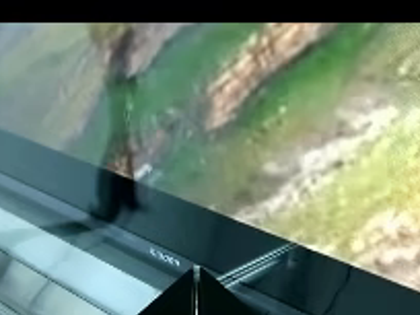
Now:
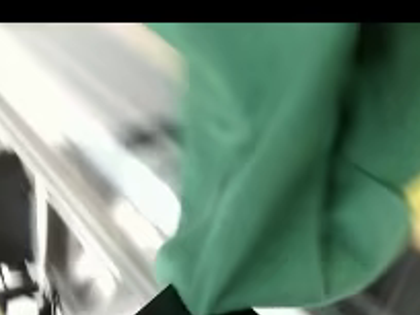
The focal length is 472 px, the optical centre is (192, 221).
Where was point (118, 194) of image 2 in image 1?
[15, 261]
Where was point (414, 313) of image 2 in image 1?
[305, 301]
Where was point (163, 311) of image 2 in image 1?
on the gripper
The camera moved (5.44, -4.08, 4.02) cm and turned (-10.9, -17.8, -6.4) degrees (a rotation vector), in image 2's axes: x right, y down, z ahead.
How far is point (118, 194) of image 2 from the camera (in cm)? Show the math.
In image 1: (15, 261)
Lens distortion: small
Without the rotation = (15, 261) rotated by (10.9, 17.8, 6.4) degrees = (171, 160)
Disparity in x = 171 - 118 = 53 px
Pixels from centre = 171 - 192 = -21 px
Depth = (focal length × move right - pixels from centre × move ahead) / disparity = (472 × 5.44 - (-21) × 4.02) / 53 = (2567.68 - (-84.42)) / 53 = 2652.1 / 53 = 50.0 cm
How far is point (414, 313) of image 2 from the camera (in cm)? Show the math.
In image 1: (305, 301)
Lens distortion: small
Without the rotation = (305, 301) rotated by (10.9, 17.8, 6.4) degrees = (469, 237)
Disparity in y = 237 - 313 = -76 px
Pixels from centre = 237 - 221 = 16 px
Depth = (focal length × move down - pixels from centre × move ahead) / disparity = (472 × (-4.08) - 16 × 4.02) / (-76) = (-1925.76 - 64.32) / (-76) = -1990.08 / (-76) = 26.2 cm
